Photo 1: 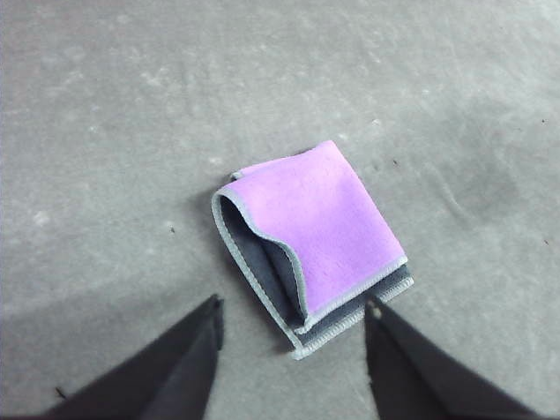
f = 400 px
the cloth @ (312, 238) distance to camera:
10.9 inches
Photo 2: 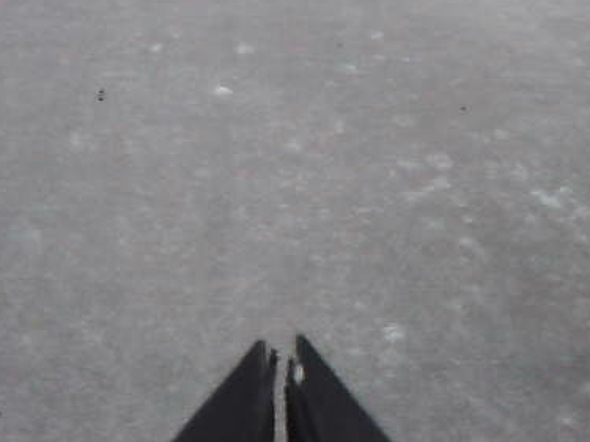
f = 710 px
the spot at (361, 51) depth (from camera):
21.5 inches
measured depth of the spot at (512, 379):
11.1 inches
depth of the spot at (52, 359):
10.6 inches
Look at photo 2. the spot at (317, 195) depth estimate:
14.9 inches
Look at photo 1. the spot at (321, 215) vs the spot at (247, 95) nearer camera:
the spot at (321, 215)
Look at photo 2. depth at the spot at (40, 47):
19.8 inches
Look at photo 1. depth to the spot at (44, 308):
9.4 inches
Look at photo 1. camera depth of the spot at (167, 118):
12.9 inches
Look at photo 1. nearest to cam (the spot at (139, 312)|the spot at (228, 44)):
the spot at (139, 312)
